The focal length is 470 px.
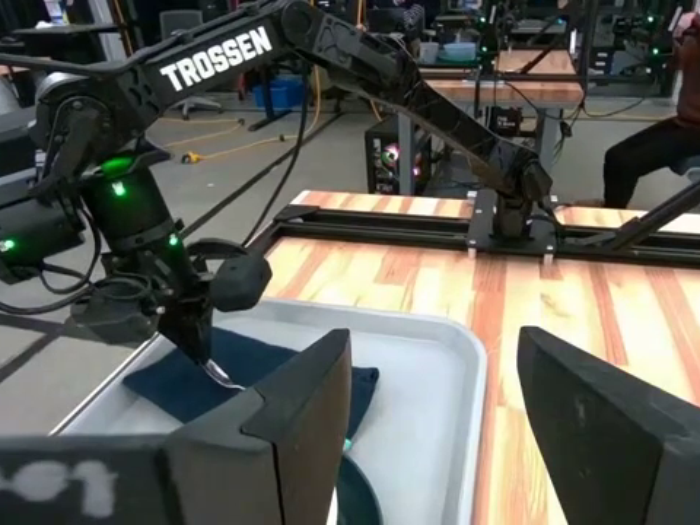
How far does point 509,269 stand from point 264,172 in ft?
9.94

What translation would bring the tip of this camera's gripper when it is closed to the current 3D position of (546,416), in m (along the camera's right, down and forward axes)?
(0.017, 0.009, -0.021)

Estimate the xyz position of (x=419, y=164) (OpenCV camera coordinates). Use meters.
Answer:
(0.383, -0.538, 2.567)

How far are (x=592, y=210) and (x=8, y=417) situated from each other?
1890mm

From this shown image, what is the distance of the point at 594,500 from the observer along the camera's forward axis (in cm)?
7.0

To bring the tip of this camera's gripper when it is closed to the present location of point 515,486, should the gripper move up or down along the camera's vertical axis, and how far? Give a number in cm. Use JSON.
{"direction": "down", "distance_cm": 15.9}

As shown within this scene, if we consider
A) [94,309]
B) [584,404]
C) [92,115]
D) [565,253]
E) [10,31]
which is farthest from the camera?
[10,31]

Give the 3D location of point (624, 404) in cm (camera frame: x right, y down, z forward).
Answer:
(4.0, 2.1, 6.5)

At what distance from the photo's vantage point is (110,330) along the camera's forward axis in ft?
1.29

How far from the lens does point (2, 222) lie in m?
0.37

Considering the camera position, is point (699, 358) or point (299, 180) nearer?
point (699, 358)

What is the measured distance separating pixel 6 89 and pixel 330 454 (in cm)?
449.2

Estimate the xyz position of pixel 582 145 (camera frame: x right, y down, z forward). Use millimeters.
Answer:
(1689, -853, 3280)

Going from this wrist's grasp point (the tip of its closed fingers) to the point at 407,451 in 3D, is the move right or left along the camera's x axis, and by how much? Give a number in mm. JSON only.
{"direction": "right", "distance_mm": 29}

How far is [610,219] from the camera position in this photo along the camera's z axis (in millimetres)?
721

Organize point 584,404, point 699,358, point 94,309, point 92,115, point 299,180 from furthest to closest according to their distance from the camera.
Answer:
point 299,180
point 699,358
point 94,309
point 92,115
point 584,404

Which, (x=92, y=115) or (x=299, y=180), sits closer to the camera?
(x=92, y=115)

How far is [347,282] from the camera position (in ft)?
2.13

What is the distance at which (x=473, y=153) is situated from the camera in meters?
0.56

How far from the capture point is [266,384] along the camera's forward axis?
78mm

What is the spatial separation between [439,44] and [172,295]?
2.16 metres

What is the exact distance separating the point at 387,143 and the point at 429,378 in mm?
2244

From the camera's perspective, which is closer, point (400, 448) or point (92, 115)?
point (92, 115)

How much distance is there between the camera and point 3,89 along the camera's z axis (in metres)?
3.61

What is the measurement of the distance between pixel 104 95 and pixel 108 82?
1.0 centimetres

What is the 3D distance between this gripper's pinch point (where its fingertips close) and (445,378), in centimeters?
38.3

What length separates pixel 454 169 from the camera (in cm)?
289.8
